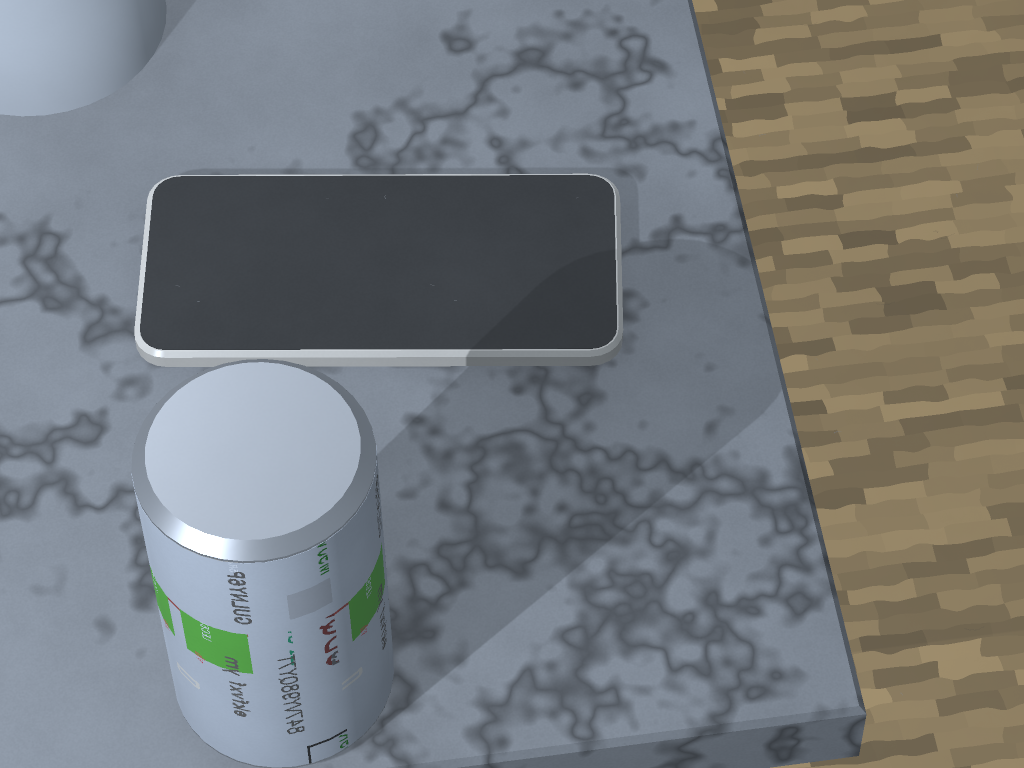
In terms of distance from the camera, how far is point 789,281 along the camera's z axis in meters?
2.067

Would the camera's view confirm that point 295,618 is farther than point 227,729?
No

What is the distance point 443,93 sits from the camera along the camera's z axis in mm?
1022

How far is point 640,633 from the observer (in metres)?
0.893

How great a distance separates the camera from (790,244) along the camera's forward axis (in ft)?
6.846

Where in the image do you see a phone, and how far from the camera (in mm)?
(381,270), 966 mm

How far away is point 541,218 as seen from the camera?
97.8 cm

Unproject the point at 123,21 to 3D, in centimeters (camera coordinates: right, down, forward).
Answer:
(-13.3, -12.4, 100.4)

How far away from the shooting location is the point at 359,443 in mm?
787

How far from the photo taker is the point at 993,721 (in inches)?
73.21

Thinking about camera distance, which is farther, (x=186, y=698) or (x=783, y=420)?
(x=783, y=420)

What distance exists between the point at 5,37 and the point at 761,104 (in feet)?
4.051

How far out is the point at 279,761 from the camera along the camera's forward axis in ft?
2.818

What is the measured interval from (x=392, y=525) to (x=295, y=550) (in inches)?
5.78

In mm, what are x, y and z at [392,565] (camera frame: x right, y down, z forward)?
(-37, 56, 908)

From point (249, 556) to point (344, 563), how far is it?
32 mm

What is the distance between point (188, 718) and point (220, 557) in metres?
0.112
